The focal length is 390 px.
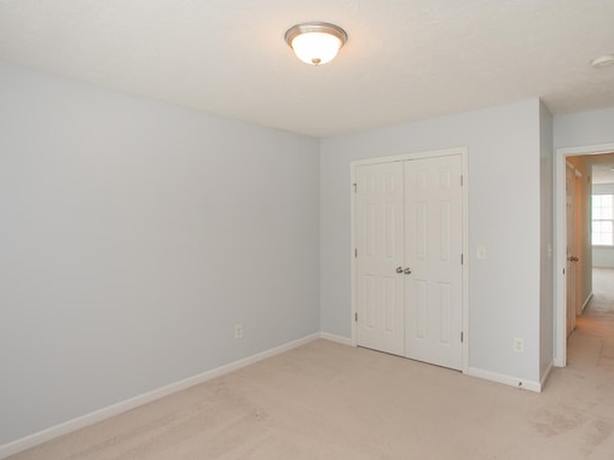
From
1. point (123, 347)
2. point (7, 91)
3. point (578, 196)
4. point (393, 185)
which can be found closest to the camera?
point (7, 91)

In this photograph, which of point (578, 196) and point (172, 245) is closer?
point (172, 245)

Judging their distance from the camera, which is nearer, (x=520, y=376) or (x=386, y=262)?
(x=520, y=376)

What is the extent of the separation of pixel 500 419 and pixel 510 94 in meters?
2.44

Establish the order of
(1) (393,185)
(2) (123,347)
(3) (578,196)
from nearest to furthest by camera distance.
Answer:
(2) (123,347), (1) (393,185), (3) (578,196)

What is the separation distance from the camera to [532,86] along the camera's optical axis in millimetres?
2755

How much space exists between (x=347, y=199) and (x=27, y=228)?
295cm

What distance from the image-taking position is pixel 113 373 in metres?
3.03

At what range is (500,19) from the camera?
5.95ft

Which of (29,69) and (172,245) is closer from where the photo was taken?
(29,69)

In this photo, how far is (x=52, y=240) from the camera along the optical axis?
2727mm

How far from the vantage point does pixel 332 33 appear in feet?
6.36

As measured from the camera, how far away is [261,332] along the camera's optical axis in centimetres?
410

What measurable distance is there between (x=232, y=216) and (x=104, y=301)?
1299 mm

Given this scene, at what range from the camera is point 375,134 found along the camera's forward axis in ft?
13.8

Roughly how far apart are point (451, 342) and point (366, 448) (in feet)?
5.28

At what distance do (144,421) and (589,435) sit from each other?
119 inches

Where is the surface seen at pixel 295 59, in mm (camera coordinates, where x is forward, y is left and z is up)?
(2366, 66, 1043)

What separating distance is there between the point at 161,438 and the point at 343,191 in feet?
9.66

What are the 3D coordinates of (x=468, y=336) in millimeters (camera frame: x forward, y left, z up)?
(3544, -1498, -983)

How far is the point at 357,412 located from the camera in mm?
2903

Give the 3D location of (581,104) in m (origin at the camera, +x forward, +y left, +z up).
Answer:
(3.17, -2.36, 1.08)

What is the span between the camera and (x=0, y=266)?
2.53m
